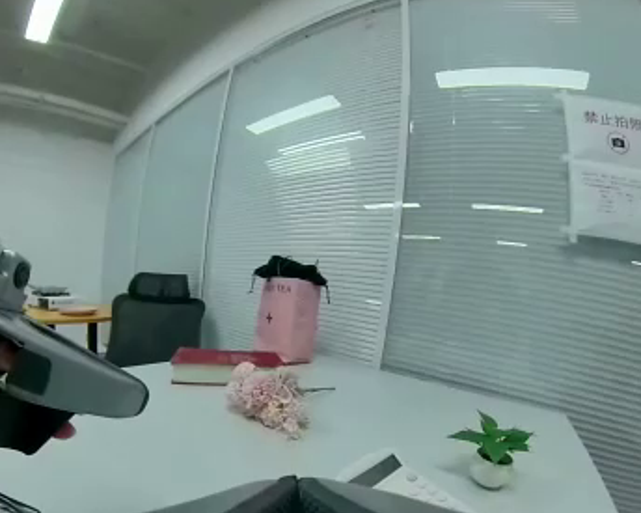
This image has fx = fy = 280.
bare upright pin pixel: not in this picture
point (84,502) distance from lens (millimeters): 159
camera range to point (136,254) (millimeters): 2193
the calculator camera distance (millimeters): 259
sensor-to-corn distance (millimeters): no corn in this image
